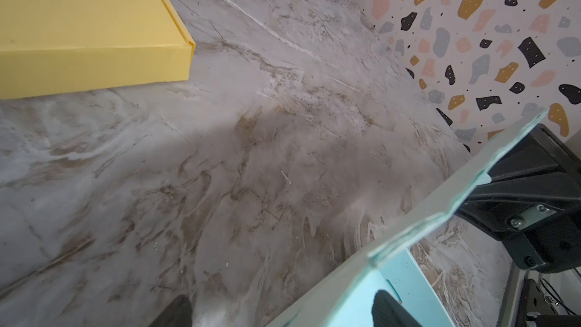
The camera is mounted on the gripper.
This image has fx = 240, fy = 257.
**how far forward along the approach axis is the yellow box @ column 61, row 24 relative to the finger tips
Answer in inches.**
The remaining forward travel before the fingers are even with the yellow box @ column 61, row 24 is 5.9 in.

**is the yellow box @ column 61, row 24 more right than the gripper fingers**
no

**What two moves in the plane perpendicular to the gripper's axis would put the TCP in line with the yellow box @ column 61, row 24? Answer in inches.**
The alignment correction needed for the yellow box @ column 61, row 24 in the end effector's frame is 6.5 in to the left and 4.0 in up.

